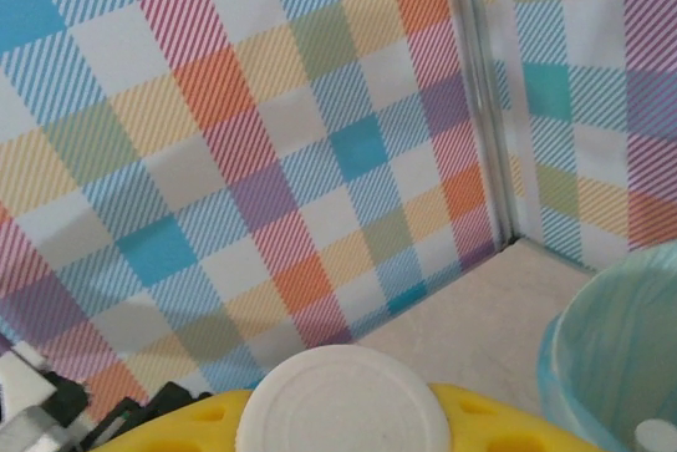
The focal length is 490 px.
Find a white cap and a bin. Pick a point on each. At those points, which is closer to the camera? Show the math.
White cap: at (345, 442), depth ≈ 7.0 cm
Bin: at (641, 349), depth ≈ 41.6 cm
Compare the depths: 7.0 < 41.6
Closer: white cap
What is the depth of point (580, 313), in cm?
38.0
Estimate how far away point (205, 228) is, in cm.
72.9
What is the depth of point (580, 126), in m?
0.710
